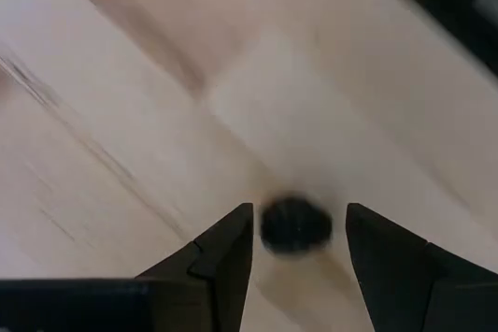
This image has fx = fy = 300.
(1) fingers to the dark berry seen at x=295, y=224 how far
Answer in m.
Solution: 0.004 metres
